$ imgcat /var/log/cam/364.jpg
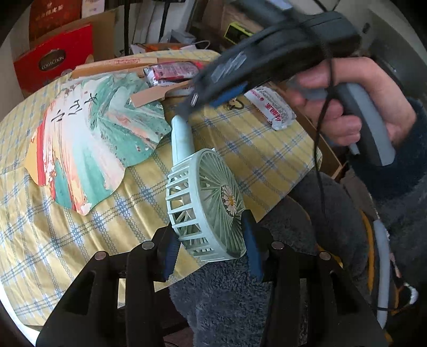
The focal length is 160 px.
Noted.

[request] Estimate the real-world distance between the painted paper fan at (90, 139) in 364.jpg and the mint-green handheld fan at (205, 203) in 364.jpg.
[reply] 15.3 centimetres.
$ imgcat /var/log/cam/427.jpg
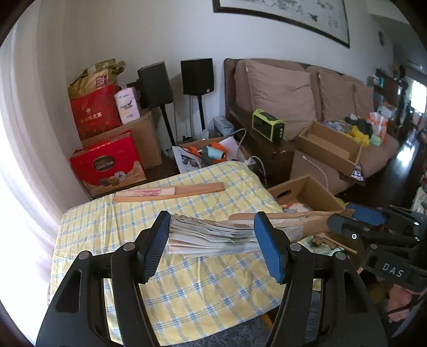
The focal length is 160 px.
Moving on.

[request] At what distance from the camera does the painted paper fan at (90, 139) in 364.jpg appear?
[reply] 14.7 centimetres.
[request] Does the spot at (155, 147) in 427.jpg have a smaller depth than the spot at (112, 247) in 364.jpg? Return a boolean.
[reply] False
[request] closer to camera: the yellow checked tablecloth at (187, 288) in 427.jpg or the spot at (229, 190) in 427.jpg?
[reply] The yellow checked tablecloth at (187, 288) in 427.jpg.
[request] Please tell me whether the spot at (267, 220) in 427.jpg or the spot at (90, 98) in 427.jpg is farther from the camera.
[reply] The spot at (90, 98) in 427.jpg.
